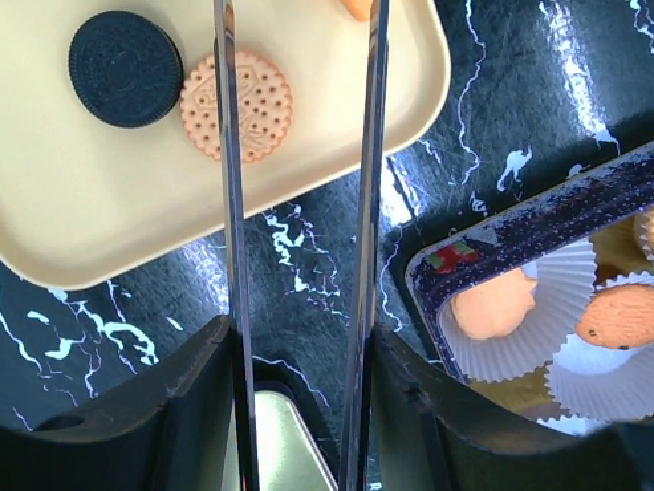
Operator: Camera-to-spot at pixel [328, 255] range?
A) 255 millimetres
B) 688 millimetres
C) 155 millimetres
D) 419 millimetres
Robot: A
Operator: What's the as-the-crow-flies distance from the spot at pixel [584, 122] to the yellow tray seen at [44, 194]?
A) 132 millimetres
B) 252 millimetres
C) 482 millimetres
Robot: B
Operator: The yellow tray seen at [44, 194] — depth?
A) 434 millimetres
B) 234 millimetres
Robot: B
Operator: how far behind the spot at pixel [572, 238], depth-wise, is the spot at pixel [584, 122]?
A) 43 millimetres
B) 20 millimetres
Robot: A
Operator: If you stretched a string from the spot at pixel [72, 201] straight to the spot at pixel [328, 255], how long would it be?
A) 191 millimetres
B) 123 millimetres
C) 297 millimetres
D) 461 millimetres
Robot: B
Operator: Taking 100 millimetres as the threshold, is the spot at pixel [130, 252] beyond it from the camera?
A) Yes
B) No
Robot: A
